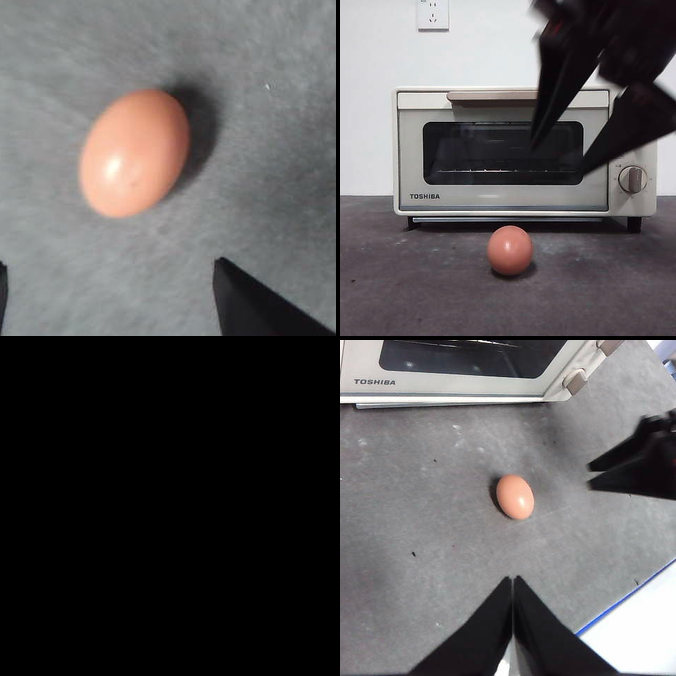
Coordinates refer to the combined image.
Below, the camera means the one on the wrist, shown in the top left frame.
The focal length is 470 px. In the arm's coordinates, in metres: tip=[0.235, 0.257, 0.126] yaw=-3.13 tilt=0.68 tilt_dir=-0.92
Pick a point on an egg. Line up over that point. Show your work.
Egg: at (134, 151)
Spot straight below the gripper: (204, 261)
Error right in the picture ≈ -0.017 m
Error up in the picture ≈ 0.044 m
Picture right, in the arm's axes = (cos(yaw), sin(yaw)) = (cos(-3.13), sin(-3.13)) = (-1.000, -0.012)
Picture up, in the arm's axes = (-sin(yaw), cos(yaw)) = (0.012, -1.000)
Move = error right · picture right + error up · picture up = -0.017 · (-1.000, -0.012) + 0.044 · (0.012, -1.000) = (0.018, -0.044) m
New position = tip + move = (0.235, 0.257) + (0.018, -0.044) = (0.253, 0.213) m
Length of the move = √(0.018² + (-0.044)²) = 0.048 m
Lined up before the move (within 0.02 m)? 0.048 ≥ 0.02, so no
